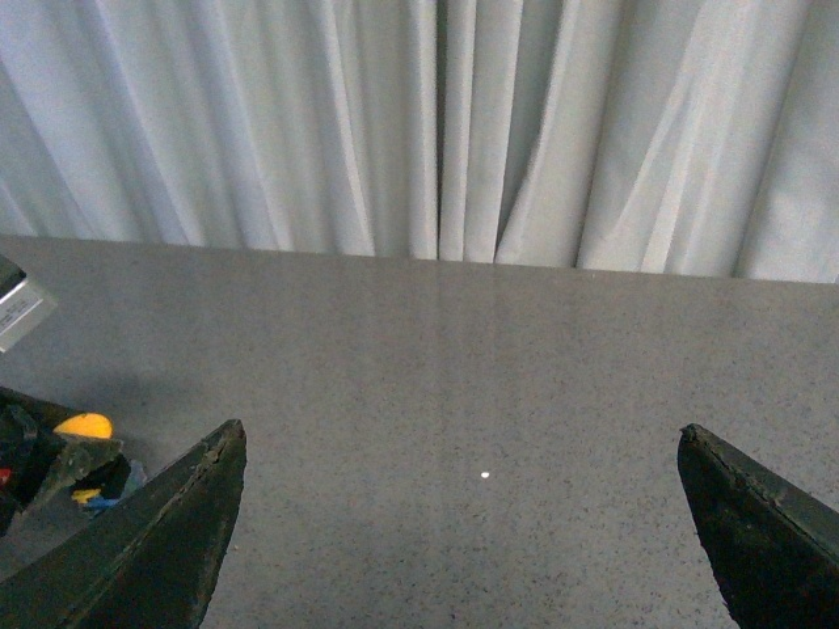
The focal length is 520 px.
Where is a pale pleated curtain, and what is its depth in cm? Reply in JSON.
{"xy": [433, 131], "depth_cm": 60.2}
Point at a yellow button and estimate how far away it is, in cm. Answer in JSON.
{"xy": [85, 425], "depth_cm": 34.1}
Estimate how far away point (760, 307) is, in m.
0.587
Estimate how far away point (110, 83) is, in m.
0.654
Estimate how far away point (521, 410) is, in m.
0.456
